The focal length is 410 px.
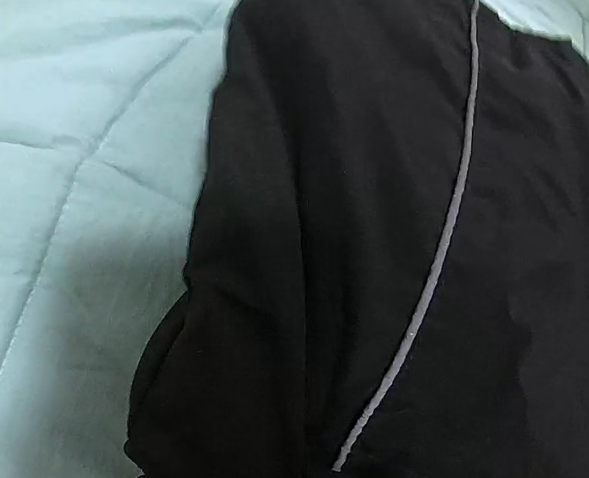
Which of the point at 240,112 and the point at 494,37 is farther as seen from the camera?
the point at 494,37

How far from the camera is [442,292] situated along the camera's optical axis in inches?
5.74

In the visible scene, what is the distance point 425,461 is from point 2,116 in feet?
0.68

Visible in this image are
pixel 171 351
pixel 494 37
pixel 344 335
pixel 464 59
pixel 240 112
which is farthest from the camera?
pixel 494 37

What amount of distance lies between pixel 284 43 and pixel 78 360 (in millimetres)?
150

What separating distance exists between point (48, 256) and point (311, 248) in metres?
0.09

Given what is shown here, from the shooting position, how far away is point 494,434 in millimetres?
132

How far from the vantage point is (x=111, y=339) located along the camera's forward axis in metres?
0.11

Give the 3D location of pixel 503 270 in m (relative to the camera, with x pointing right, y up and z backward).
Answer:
(0.090, -0.009, -0.164)

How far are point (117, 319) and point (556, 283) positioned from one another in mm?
193

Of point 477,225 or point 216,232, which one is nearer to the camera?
point 216,232

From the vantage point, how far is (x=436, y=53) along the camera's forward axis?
20.7cm

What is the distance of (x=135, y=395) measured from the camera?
10.3cm

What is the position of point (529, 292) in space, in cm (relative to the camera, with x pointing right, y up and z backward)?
(10.6, -1.9, -16.5)

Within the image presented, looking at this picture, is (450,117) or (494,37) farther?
(494,37)

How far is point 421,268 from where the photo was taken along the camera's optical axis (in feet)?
0.48

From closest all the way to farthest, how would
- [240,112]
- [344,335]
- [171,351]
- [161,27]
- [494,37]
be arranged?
[171,351], [344,335], [240,112], [161,27], [494,37]

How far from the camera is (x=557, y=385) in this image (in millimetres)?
152

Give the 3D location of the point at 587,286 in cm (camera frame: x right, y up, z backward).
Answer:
(16.1, -1.5, -18.5)

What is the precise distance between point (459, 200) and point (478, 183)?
20mm

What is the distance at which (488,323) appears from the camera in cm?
14.9

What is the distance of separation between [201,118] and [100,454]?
0.13 meters

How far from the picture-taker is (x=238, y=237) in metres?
0.12
